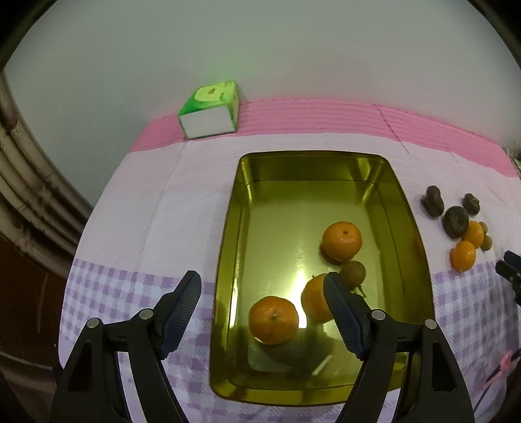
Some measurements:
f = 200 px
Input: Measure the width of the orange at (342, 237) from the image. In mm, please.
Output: Around 38mm.
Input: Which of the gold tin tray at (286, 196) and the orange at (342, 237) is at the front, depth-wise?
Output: The orange.
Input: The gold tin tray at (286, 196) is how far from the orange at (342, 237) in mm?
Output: Around 90mm.
